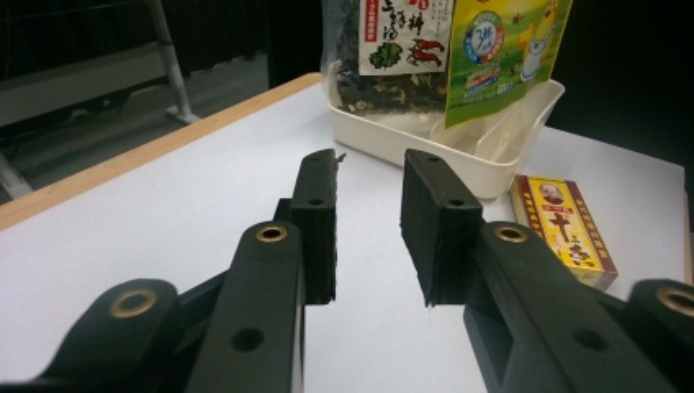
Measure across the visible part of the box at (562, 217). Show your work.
Physical span ≈ 12.4 cm
Edges: (519, 175), (616, 270)
Span in pixels = √((616 - 519)² + (270 - 175)²) = 136 px
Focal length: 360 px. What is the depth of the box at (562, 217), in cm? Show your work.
Distance from the camera = focal length · physical span / span in pixels = 360 · 12.4 / 136 = 32.8 cm
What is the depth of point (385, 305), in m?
0.270
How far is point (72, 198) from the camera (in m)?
0.356
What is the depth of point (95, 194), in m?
0.362
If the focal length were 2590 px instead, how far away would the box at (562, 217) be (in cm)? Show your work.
Distance from the camera = focal length · physical span / span in pixels = 2590 · 12.4 / 136 = 236.1 cm
